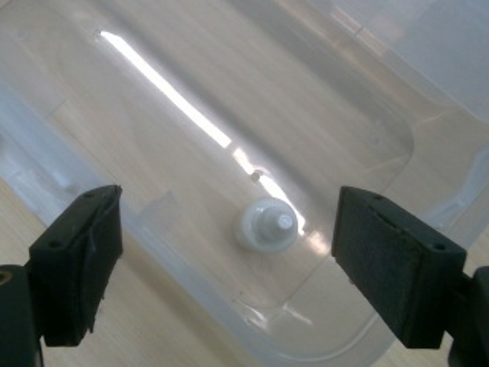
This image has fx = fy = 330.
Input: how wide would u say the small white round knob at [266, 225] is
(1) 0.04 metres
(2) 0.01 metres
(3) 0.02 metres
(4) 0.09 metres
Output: (1)
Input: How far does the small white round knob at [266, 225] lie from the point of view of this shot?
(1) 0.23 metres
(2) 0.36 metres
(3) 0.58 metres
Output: (1)
